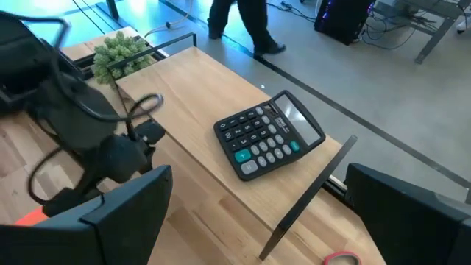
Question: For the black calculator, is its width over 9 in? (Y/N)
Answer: N

